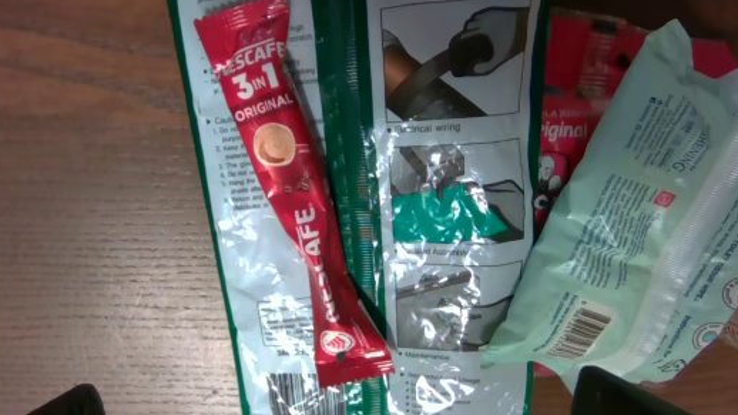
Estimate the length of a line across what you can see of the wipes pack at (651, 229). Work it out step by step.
Real size ≈ 6.5 cm
Opposite edges: (569, 185), (732, 273)
Apparent size = sqrt((732 - 569)^2 + (273 - 185)^2) = 185 px
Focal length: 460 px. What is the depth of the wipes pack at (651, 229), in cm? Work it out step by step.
Depth = focal length * real size / apparent size = 460 * 6.5 / 185 = 16.2 cm
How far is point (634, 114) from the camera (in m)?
0.15
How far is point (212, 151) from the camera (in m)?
0.18
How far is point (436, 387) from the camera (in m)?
0.20
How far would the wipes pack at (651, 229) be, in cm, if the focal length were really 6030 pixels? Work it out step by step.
Depth = focal length * real size / apparent size = 6030 * 6.5 / 185 = 211.9 cm
